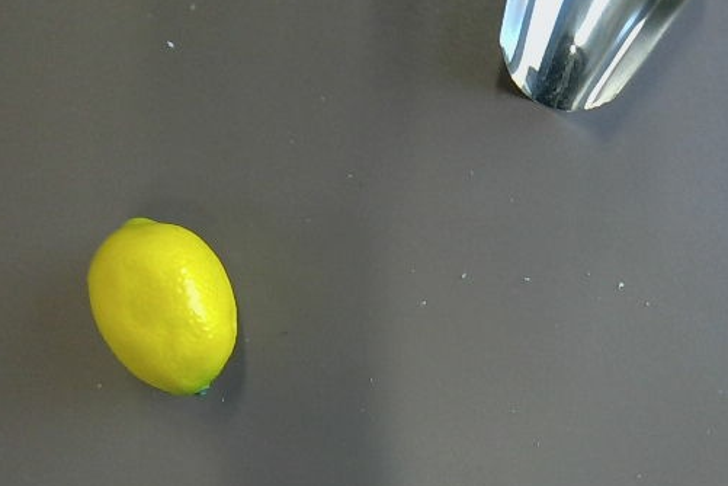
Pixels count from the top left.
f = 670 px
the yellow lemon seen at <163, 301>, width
Something like 8.1 cm.
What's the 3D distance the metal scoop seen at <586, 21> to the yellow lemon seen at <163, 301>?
Around 25.0 cm, point to point.
